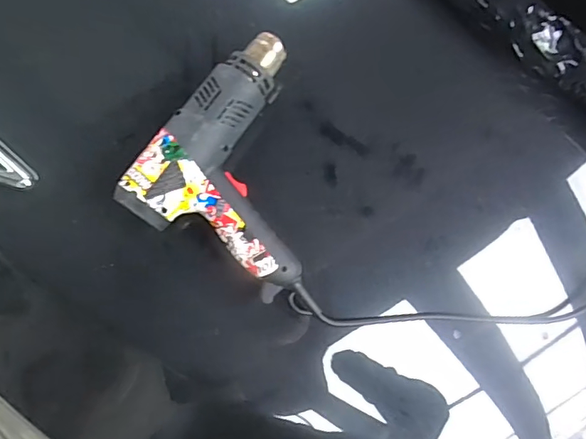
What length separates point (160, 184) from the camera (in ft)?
1.419

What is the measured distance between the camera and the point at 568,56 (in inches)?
19.40

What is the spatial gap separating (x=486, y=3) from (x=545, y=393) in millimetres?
1084

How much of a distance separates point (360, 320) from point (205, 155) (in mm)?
224

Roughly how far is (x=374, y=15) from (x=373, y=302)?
0.313 meters

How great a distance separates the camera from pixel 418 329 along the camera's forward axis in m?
1.444

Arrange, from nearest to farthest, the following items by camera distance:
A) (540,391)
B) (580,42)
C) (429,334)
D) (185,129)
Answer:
(185,129) → (580,42) → (540,391) → (429,334)

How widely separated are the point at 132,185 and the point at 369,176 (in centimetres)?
23.8

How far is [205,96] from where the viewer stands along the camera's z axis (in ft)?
1.469

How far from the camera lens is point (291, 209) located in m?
0.490

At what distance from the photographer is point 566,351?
1.219 meters

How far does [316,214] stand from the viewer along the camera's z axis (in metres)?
0.493

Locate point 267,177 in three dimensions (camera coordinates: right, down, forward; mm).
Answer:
(-27, -43, 492)

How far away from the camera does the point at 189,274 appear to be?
1.617 ft

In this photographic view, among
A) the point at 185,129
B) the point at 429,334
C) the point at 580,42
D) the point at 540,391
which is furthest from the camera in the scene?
the point at 429,334

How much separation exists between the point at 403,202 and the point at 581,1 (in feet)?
3.919

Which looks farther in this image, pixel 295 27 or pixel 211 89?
pixel 295 27

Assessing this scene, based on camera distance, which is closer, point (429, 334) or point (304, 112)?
point (304, 112)

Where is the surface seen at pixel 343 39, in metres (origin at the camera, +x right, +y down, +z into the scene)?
(0.056, -0.200, 0.532)

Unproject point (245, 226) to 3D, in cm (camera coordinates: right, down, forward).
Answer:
(-4.5, 0.7, 45.5)

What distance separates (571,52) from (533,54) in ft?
0.122

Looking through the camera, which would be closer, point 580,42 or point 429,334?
point 580,42

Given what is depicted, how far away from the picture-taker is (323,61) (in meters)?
0.530
